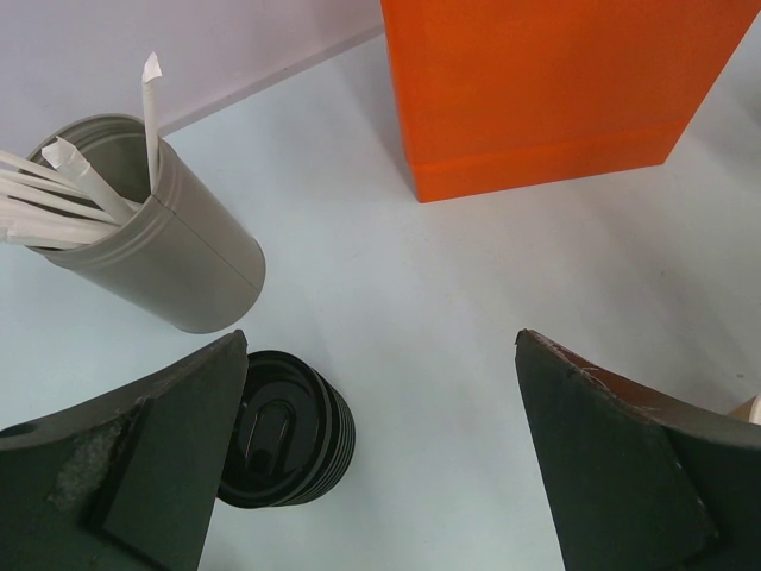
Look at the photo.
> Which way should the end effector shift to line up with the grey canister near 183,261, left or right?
I'm going with left.
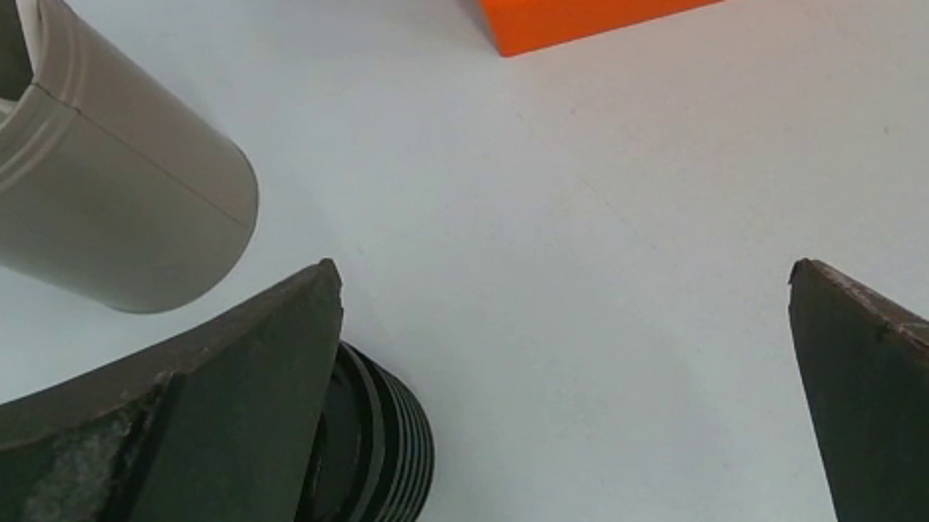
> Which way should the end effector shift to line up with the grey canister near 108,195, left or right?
I'm going with left.
